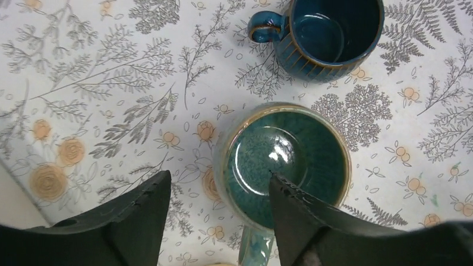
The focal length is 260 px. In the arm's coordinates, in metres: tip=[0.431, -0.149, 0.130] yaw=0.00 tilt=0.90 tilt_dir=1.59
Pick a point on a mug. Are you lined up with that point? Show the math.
Mug: pixel (325, 34)
Where the gripper would land, going straight down: (222, 166)
Offset right in the image ≈ 0.102 m
Offset up in the image ≈ 0.133 m
Image right, in the arm's axes = (cos(yaw), sin(yaw)) = (cos(0.00), sin(0.00)) = (1.000, 0.000)
Image up, in the arm's axes = (-sin(yaw), cos(yaw)) = (0.000, 1.000)
Move = offset right · image right + offset up · image up = 0.102 · (1.000, 0.000) + 0.133 · (0.000, 1.000) = (0.102, 0.133) m
Target = tip + move = (0.431, -0.149) + (0.102, 0.133) = (0.533, -0.016) m
Distance to move = √(0.102² + 0.133²) = 0.168 m
Lined up (within 0.02 m)? 0.168 ≥ 0.02, so no
